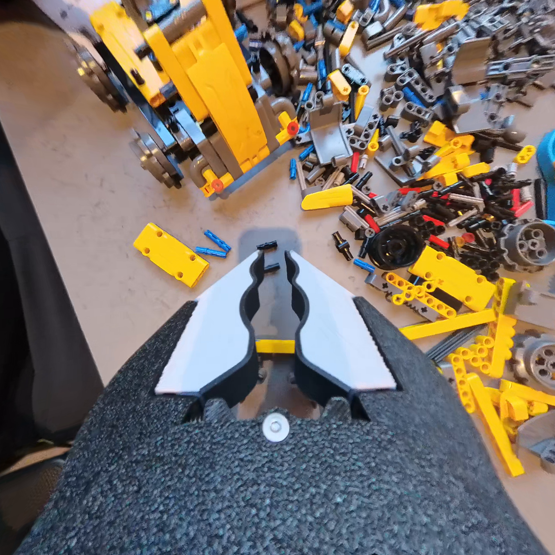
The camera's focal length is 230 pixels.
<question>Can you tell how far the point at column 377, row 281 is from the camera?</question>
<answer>Approx. 17.0 cm.</answer>
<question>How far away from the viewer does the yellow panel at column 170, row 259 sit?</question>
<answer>Approx. 17.9 cm.</answer>
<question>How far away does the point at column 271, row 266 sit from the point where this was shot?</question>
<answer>Approx. 17.9 cm.</answer>
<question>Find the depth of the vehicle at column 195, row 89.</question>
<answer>Approx. 12.5 cm.</answer>
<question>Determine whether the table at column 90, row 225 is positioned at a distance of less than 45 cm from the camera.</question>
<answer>Yes.</answer>
